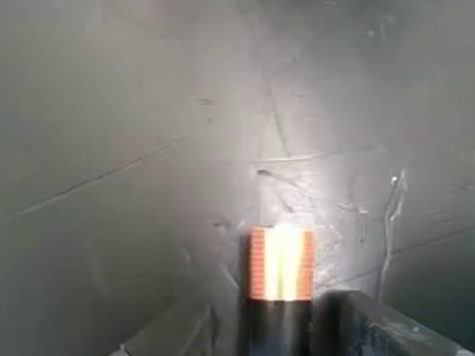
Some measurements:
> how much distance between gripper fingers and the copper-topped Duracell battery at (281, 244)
It's 2.2 centimeters.
